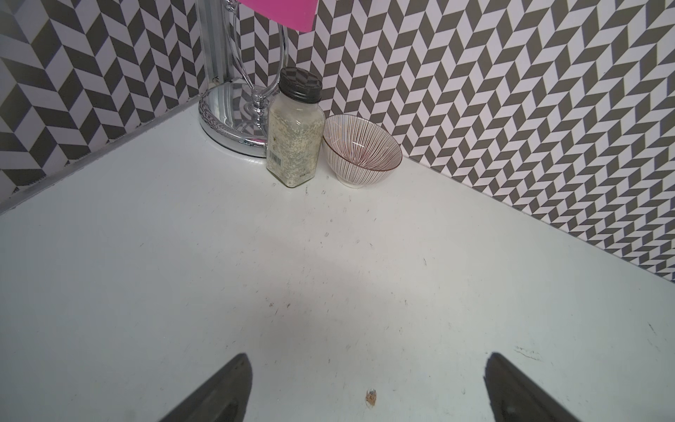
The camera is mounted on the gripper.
Query: Out of the spice jar and the chrome rack located at <234, 120>, which is closer to where the gripper's fingertips are?
Result: The spice jar
Query: quick one: does the chrome rack located at <234, 120> move right or left to get to the striped bowl located at <361, 153>?
Result: Right
Query: Does a forward move of 200 millimetres leave the gripper's fingertips short of the striped bowl located at <361, 153>?
Result: Yes
